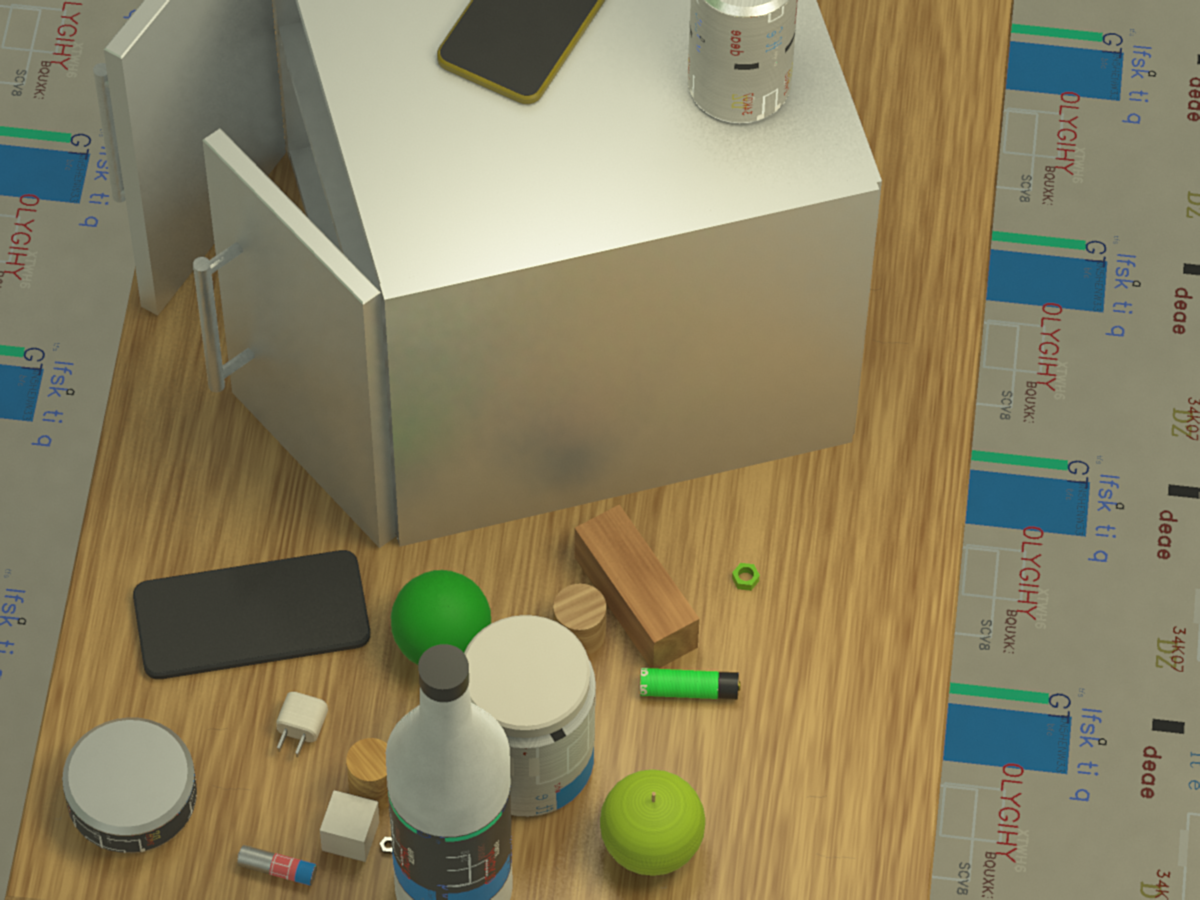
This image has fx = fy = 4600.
Q: How far away does the cylinder near (582, 614) sit from the point where this was shot, in metres? Round it.
A: Around 3.0 m.
Q: Is the cylinder near (582, 614) small enough across to fit a 0.089 m opening? Return a boolean.
A: true
Q: how wide is the block near (349, 826), more than 0.06 m? Return a boolean.
A: false
